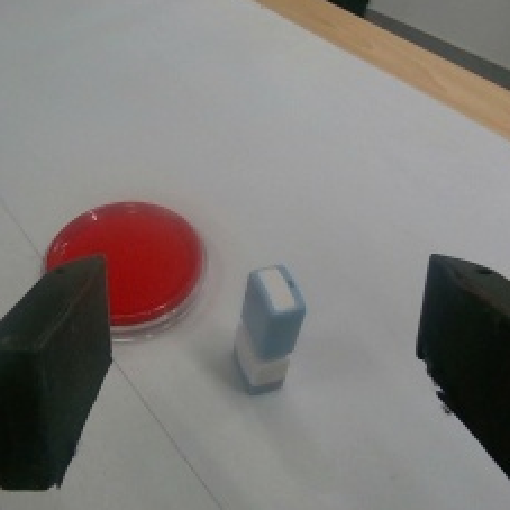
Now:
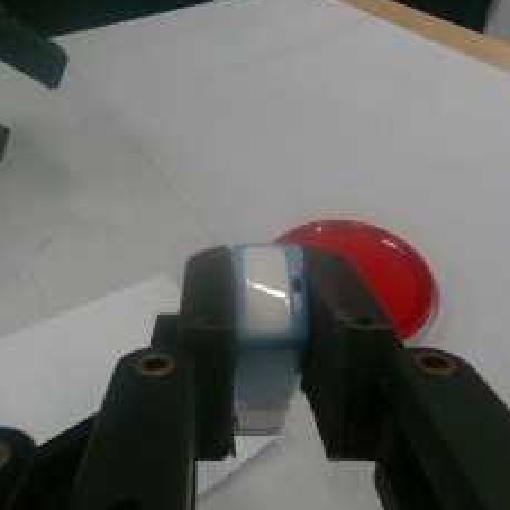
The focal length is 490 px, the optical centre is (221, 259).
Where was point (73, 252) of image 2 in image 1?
out of view
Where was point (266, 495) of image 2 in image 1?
hidden
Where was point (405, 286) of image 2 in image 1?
[179, 262]
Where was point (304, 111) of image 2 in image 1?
[129, 85]
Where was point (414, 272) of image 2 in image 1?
[189, 249]
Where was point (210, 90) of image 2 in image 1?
[37, 65]
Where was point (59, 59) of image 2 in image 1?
out of view
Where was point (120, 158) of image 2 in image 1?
out of view
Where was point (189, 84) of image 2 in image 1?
[17, 57]
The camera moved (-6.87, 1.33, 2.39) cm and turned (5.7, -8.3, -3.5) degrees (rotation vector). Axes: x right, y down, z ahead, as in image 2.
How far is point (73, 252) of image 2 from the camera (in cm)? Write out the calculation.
Same point in image 1: out of view, so can't triangulate
Estimated depth ≈ 25.8 cm
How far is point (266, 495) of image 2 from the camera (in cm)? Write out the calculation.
Same point in image 1: hidden, so can't triangulate
Estimated depth ≈ 16.8 cm
